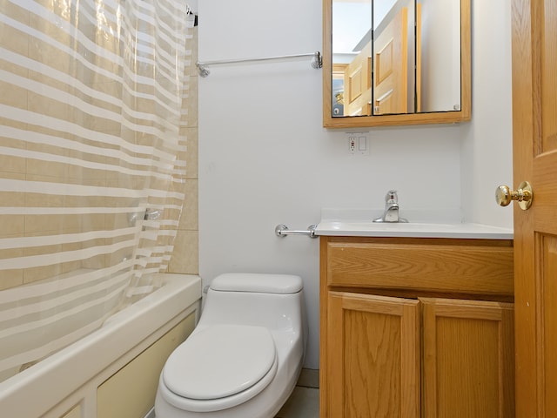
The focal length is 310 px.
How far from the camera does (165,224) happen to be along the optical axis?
1.40 meters

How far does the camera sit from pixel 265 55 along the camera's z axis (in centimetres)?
155

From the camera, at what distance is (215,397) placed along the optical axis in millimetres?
859

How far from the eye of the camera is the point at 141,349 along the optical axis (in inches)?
44.5

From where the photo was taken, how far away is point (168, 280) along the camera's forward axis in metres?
1.53

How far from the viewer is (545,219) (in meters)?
0.66

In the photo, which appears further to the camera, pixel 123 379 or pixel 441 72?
pixel 441 72

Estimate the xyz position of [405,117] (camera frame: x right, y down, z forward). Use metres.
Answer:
(0.55, -0.40, 1.35)

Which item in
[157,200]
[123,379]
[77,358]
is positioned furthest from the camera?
[157,200]

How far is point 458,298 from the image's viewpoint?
94 cm

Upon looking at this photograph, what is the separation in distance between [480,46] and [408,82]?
28 cm

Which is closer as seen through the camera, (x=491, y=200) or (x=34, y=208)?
(x=34, y=208)

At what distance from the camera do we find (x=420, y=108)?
1337 mm

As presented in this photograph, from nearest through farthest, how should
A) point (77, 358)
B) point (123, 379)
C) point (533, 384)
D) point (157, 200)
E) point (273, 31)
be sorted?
point (533, 384) < point (77, 358) < point (123, 379) < point (157, 200) < point (273, 31)

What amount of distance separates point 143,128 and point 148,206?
1.00ft

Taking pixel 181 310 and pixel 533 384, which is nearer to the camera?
pixel 533 384

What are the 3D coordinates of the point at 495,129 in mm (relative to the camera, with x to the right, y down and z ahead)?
(769, -282, 1097)

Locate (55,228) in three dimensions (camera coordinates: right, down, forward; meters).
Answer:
(-0.63, 0.06, 0.87)

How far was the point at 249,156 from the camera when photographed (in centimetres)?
156

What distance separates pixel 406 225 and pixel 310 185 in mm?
485

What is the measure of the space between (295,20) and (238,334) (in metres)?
1.46

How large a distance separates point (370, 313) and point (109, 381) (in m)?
0.85

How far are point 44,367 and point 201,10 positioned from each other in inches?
64.9
